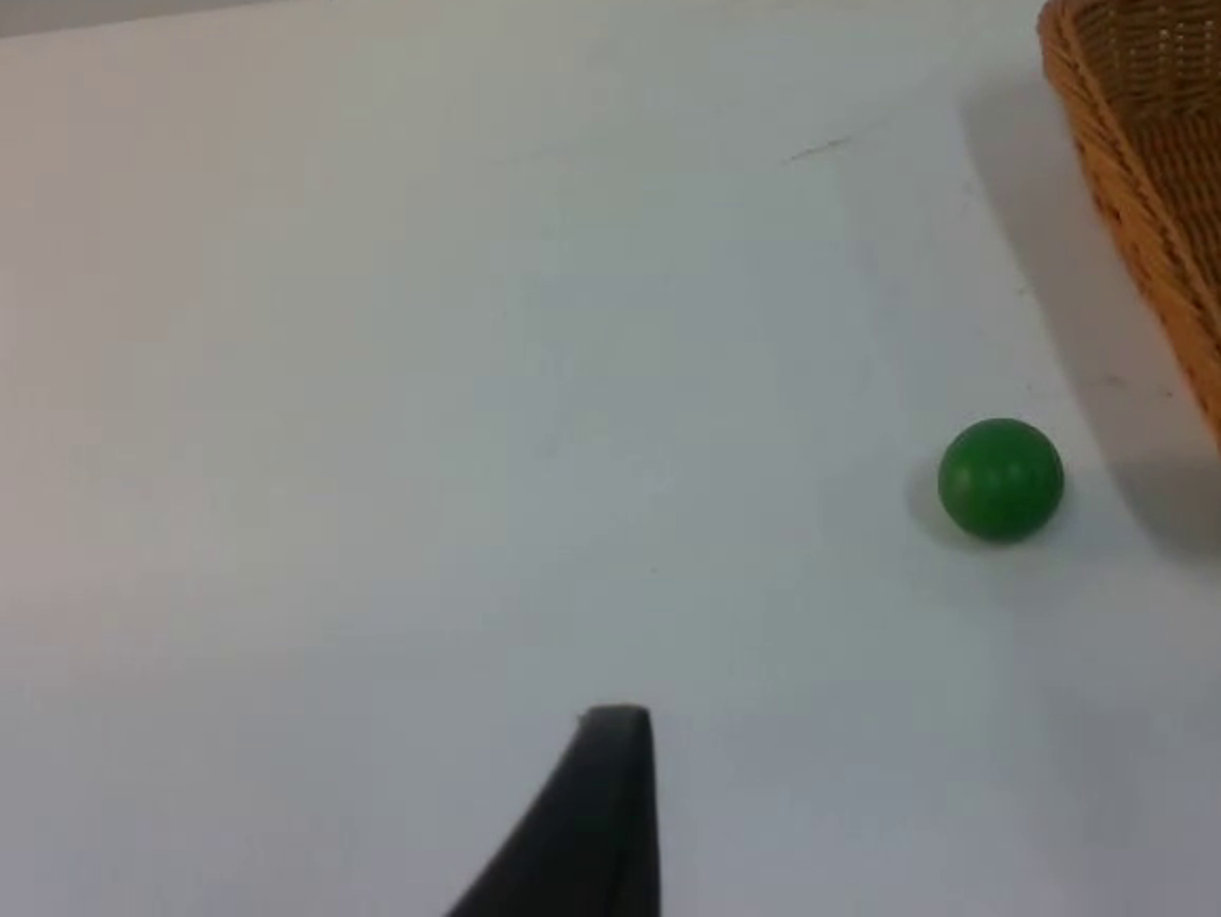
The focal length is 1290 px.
Q: Is the measured width of the green ball below 3 cm? Yes or no?
A: No.
Q: Considering only the image's vertical axis, to reach the green ball, which way does the basket at (1205, 83) need to move?
A: Down.
Q: The basket at (1205, 83) is the destination. Which way should the green ball be pushed: left or right?
A: Right.
